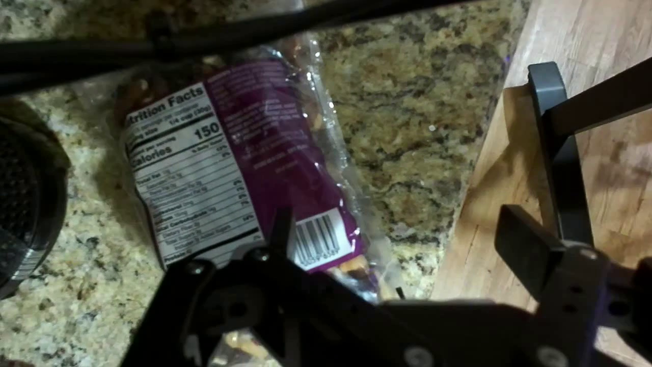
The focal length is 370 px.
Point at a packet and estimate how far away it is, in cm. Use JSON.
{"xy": [222, 128], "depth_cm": 20.8}
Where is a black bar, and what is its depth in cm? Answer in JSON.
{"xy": [560, 153], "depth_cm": 99.5}
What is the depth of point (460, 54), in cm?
24.9
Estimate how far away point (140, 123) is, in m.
0.208
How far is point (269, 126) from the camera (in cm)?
20.5
